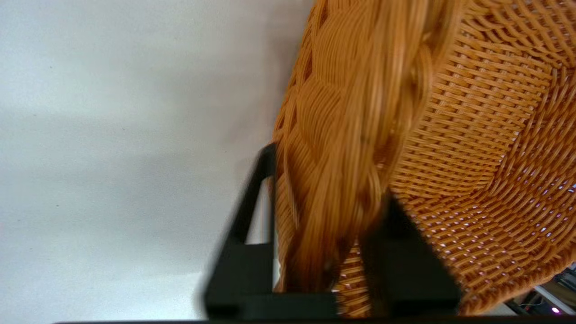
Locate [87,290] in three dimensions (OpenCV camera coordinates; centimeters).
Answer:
(-11.4, 7.0, 16.0)

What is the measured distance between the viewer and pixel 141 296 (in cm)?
18.0

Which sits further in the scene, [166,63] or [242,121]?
[242,121]

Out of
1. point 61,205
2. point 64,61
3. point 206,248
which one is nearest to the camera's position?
point 64,61

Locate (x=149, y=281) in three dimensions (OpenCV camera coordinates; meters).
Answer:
(-0.088, 0.070, 0.176)

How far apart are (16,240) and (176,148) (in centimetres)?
8.0

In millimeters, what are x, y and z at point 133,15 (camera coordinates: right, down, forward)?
(-59, -56, 107)

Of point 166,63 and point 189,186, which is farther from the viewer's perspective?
point 189,186

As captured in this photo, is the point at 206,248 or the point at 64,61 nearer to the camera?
the point at 64,61

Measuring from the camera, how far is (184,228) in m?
0.168

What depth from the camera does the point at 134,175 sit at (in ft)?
0.455

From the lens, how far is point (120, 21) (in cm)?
10.6

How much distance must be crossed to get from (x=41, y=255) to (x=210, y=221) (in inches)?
3.15

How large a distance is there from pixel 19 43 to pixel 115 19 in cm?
3.1

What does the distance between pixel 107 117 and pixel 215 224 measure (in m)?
0.085

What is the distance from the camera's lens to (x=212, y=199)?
16.6 cm

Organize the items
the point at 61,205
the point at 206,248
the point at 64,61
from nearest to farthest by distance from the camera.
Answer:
1. the point at 64,61
2. the point at 61,205
3. the point at 206,248

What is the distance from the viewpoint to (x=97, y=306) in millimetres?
169

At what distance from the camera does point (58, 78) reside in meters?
0.107

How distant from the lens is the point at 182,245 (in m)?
0.173

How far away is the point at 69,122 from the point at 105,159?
0.021 m

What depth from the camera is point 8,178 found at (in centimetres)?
11.6

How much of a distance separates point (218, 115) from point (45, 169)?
76 millimetres
